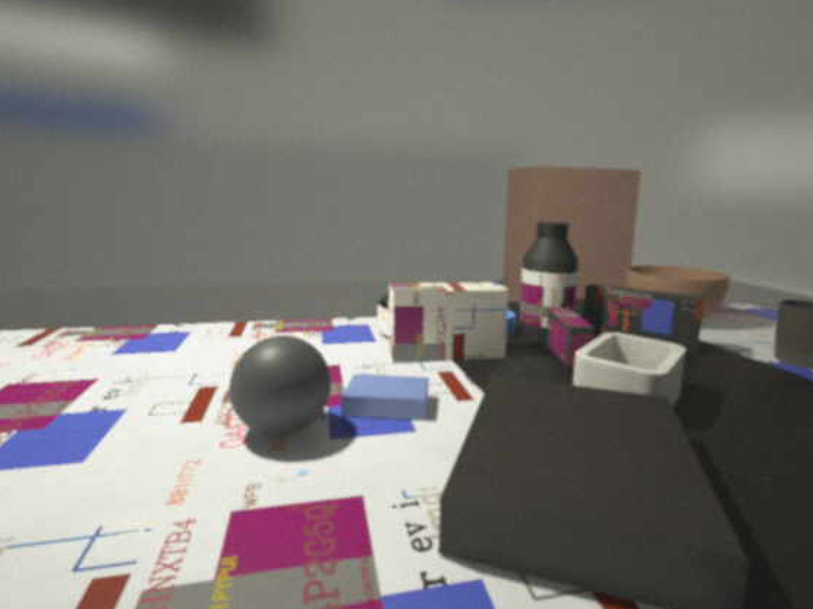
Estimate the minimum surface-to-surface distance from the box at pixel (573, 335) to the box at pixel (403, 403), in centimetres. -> 13.0 cm
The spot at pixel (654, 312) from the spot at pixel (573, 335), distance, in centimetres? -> 11.1 cm
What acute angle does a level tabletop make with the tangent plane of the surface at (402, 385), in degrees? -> 0 deg
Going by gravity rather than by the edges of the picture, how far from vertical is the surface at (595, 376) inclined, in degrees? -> 0 deg
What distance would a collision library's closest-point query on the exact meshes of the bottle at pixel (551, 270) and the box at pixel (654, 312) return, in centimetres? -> 1.0 cm
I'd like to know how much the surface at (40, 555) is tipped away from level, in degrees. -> 0 deg
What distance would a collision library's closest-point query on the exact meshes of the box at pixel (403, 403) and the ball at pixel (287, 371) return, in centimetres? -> 1.1 cm
